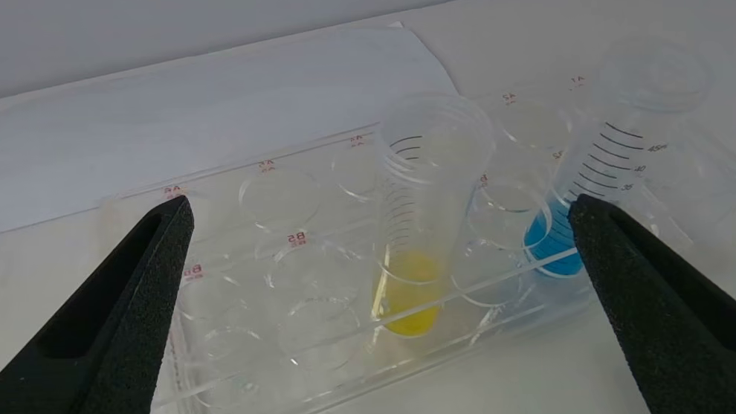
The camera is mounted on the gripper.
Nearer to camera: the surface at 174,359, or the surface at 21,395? surface at 21,395
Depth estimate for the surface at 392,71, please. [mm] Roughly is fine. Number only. 330
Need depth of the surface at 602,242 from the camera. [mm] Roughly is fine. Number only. 107
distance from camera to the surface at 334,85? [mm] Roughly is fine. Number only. 319
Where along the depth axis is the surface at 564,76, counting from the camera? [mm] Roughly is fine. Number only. 341
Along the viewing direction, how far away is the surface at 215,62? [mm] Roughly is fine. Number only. 326
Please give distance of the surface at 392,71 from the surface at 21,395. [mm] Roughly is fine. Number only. 299
